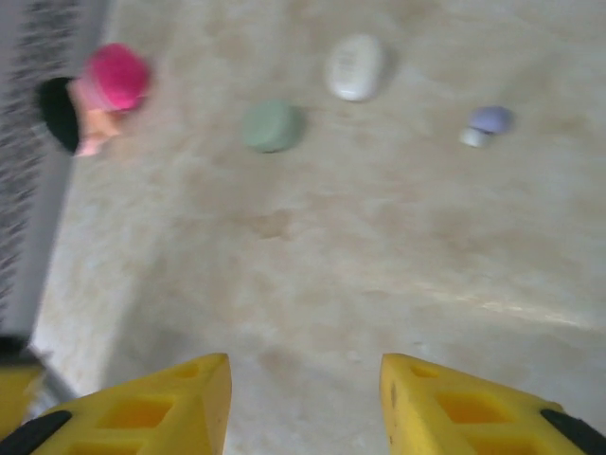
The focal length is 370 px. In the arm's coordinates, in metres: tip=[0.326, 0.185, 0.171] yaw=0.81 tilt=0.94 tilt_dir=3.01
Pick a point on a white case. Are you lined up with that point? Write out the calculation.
White case: pixel (354, 66)
Where the gripper would land if lowered vertically: (477, 346)
Offset right in the image ≈ -0.055 m
Offset up in the image ≈ 0.198 m
Image right, in the arm's axes = (cos(yaw), sin(yaw)) = (cos(0.81), sin(0.81)) = (0.689, 0.724)
Image up, in the arm's axes = (-sin(yaw), cos(yaw)) = (-0.724, 0.689)
Move = offset right · image right + offset up · image up = -0.055 · (0.689, 0.724) + 0.198 · (-0.724, 0.689) = (-0.181, 0.097) m
Target = tip + move = (0.326, 0.185) + (-0.181, 0.097) = (0.145, 0.282) m
Distance to move = √((-0.181)² + 0.097²) = 0.205 m
Lined up (within 0.02 m)? 0.205 ≥ 0.02, so no
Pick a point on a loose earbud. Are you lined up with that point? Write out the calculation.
Loose earbud: pixel (485, 124)
Where the gripper would land if lowered vertically: (477, 346)
Offset right in the image ≈ 0.024 m
Offset up in the image ≈ 0.126 m
Image right, in the arm's axes = (cos(yaw), sin(yaw)) = (cos(0.81), sin(0.81)) = (0.689, 0.724)
Image up, in the arm's axes = (-sin(yaw), cos(yaw)) = (-0.724, 0.689)
Move = offset right · image right + offset up · image up = 0.024 · (0.689, 0.724) + 0.126 · (-0.724, 0.689) = (-0.075, 0.104) m
Target = tip + move = (0.326, 0.185) + (-0.075, 0.104) = (0.251, 0.289) m
Distance to move = √((-0.075)² + 0.104²) = 0.128 m
Lined up (within 0.02 m)? 0.128 ≥ 0.02, so no
